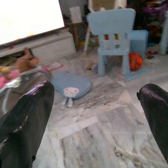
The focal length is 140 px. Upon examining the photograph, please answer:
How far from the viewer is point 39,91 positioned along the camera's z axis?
0.271 feet

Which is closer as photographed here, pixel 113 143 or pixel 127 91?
pixel 113 143

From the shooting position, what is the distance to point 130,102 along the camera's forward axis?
1155 mm

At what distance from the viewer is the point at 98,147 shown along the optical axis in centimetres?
91.1

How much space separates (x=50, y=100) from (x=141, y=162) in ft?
2.952

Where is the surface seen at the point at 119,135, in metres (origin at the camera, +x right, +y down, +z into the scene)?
(0.233, 0.344, 0.943)

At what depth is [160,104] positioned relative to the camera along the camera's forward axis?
76mm

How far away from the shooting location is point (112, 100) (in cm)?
119.3

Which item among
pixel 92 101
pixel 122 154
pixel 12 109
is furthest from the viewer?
pixel 92 101

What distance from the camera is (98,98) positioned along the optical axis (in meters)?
1.243

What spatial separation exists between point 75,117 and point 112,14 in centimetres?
85.0

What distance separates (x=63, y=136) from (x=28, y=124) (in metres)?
1.019

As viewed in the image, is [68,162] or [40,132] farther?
[68,162]

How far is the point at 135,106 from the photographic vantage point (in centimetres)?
110.7

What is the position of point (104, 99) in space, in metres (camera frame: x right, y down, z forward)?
(0.176, 0.131, 1.227)

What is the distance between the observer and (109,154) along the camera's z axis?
0.866m

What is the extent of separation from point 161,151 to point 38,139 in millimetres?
67

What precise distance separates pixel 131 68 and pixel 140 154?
0.824m

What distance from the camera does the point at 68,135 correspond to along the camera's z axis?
1.010 meters

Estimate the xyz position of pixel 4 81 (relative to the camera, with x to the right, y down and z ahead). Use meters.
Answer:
(-0.646, -0.024, 1.166)

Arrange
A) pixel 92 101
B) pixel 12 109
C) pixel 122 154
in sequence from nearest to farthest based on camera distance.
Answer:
pixel 12 109, pixel 122 154, pixel 92 101

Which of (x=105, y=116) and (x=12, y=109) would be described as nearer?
(x=12, y=109)

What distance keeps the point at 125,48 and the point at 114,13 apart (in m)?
0.321
